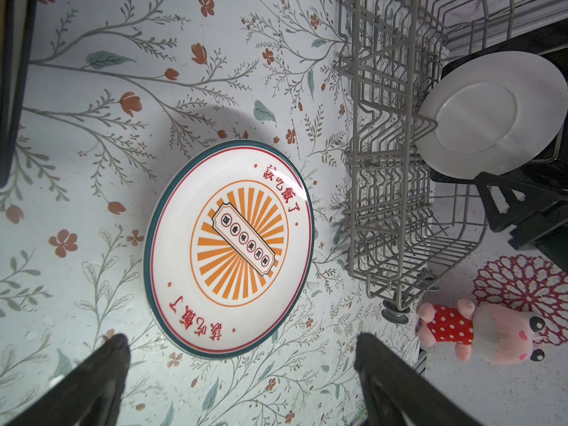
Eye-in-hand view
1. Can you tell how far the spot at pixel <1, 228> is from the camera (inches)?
around 4.7 in
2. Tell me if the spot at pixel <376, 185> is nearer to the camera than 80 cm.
yes
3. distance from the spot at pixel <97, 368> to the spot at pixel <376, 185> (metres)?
around 0.394 m
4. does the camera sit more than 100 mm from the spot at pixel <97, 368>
no
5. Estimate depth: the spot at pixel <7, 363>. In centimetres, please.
around 12.6 cm
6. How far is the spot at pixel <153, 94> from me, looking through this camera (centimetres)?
around 16.9 cm
